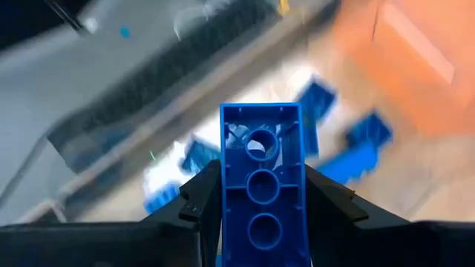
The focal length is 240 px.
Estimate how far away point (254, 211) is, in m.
0.091
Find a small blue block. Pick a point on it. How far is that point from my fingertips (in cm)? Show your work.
Where the fingertips would meet: at (261, 177), depth ≈ 11.0 cm
Small blue block: at (372, 130), depth ≈ 22.8 cm
Forward = object depth − fingertip depth = 22.8 − 11.0 = 11.8 cm
Right of the fingertips ≈ 11.6 cm
Down from the fingertips ≈ -2.3 cm
Total distance = √(forward² + right² + down²) = √(11.8² + 11.6² + (-2.3)²) = 16.7 cm
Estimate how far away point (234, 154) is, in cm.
9.8
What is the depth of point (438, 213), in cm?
24.2
